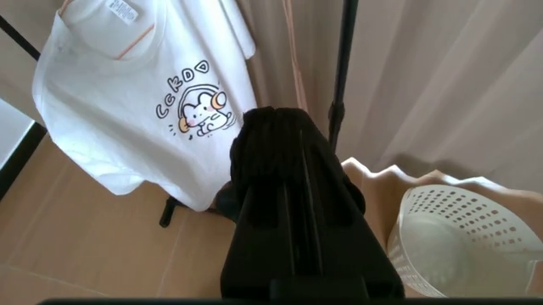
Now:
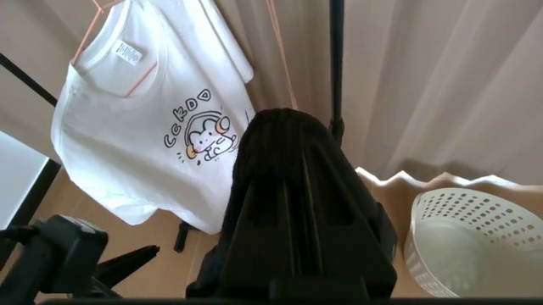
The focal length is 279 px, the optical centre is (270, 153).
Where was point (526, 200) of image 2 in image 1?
[511, 203]
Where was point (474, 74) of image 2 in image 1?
[481, 72]
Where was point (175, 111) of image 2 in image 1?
[170, 80]
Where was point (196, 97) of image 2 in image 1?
[193, 67]
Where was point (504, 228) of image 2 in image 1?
[487, 228]
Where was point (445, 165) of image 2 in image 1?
[437, 163]
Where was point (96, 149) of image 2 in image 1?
[82, 111]
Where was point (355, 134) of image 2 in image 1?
[353, 123]
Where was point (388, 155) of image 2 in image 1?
[382, 148]
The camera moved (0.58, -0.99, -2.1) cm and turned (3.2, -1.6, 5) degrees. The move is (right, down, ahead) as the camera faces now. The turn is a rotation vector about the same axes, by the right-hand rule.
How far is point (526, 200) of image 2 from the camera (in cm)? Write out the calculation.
Match in image 1: (511, 203)
Lens distortion: small
With the camera's turn undone = (511, 203) rotated by (-3.2, 1.6, -5) degrees = (532, 198)
Parallax in x = 532 - 526 = 6 px, too small to triangulate
Depth by eye ≈ 123.7 cm
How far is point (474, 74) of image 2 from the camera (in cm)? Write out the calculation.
Match in image 1: (481, 72)
Lens distortion: small
With the camera's turn undone = (481, 72) rotated by (-3.2, 1.6, -5) degrees = (483, 69)
Parallax in x = 483 - 474 = 9 px, too small to triangulate
Depth by eye ≈ 74.6 cm
